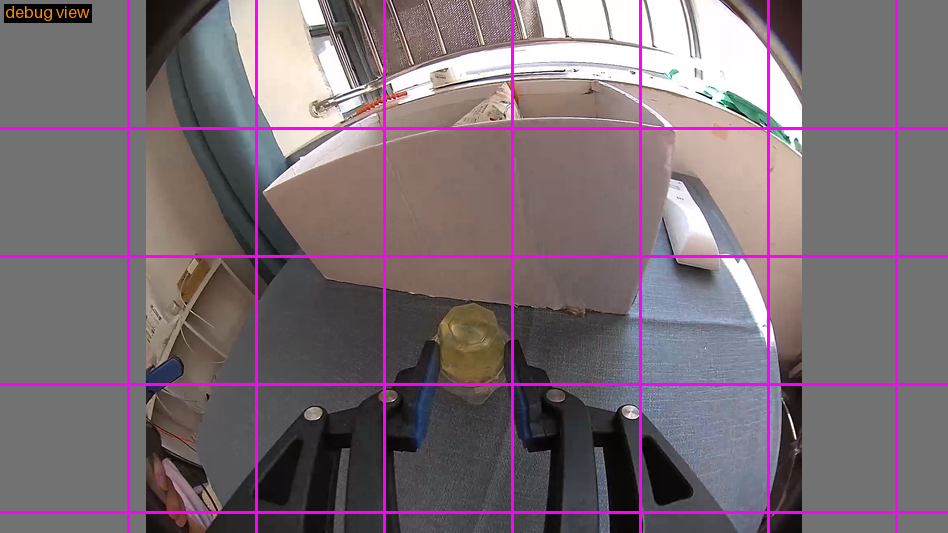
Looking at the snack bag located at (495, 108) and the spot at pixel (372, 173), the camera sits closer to the spot at pixel (372, 173).
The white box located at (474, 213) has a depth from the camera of 10.9 cm.
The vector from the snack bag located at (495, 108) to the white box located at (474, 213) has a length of 15.0 cm.
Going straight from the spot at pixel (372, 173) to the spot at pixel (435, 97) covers 20.9 cm.
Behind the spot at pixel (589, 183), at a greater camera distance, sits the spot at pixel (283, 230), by 42.4 cm.
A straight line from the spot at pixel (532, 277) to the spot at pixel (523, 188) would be 5.3 cm long.
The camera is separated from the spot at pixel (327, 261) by 19.5 cm.
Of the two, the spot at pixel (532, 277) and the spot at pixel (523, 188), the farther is the spot at pixel (532, 277).
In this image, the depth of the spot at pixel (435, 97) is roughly 23.4 cm.
